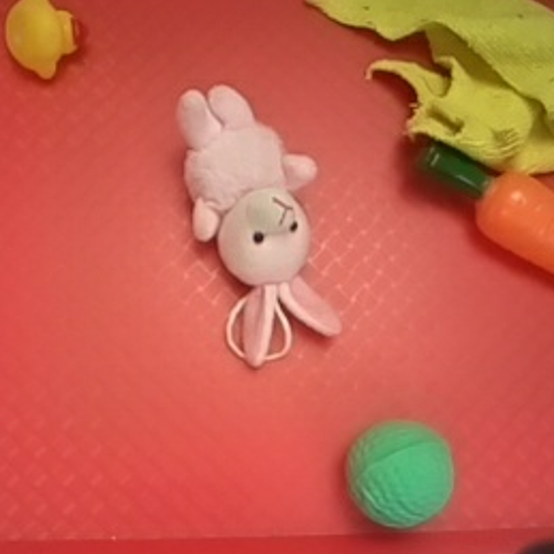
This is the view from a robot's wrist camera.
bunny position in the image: column 257, row 214
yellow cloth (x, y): column 497, row 54
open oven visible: no
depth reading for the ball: 10.2 in
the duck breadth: 1.2 in
